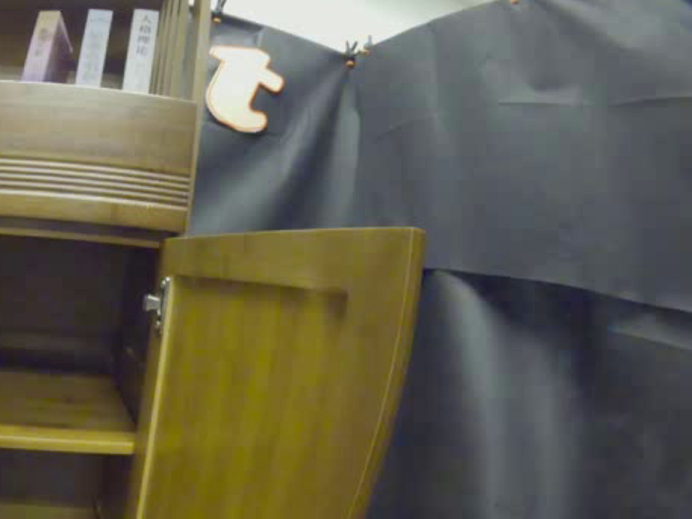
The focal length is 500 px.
Measured point to point, the surface at (398, 123) and the surface at (408, 401) are seven hundred fourteen millimetres apart.
Of the surface at (398, 123) and the surface at (35, 286), the more remote from the camera is the surface at (398, 123).
In camera coordinates, the surface at (408, 401) has a depth of nine hundred sixty-one millimetres.
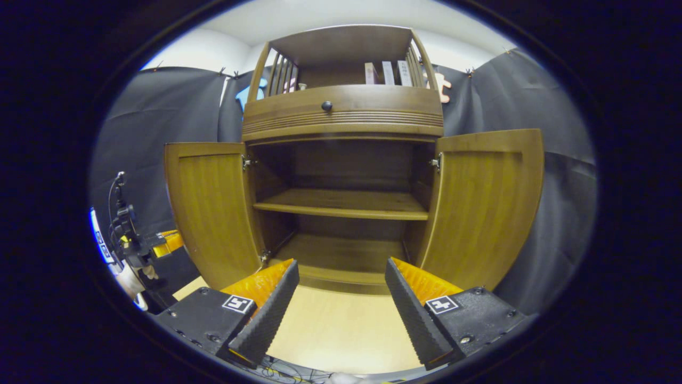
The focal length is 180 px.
Measured point to point, the shoe cabinet near (341, 159) and the surface at (474, 209) are six hundred nineteen millimetres apart.
Of the surface at (251, 304) and the shoe cabinet near (341, 159), the more remote from the camera is the shoe cabinet near (341, 159).
In camera coordinates, the surface at (297, 113) has a depth of three hundred eighty-one millimetres.
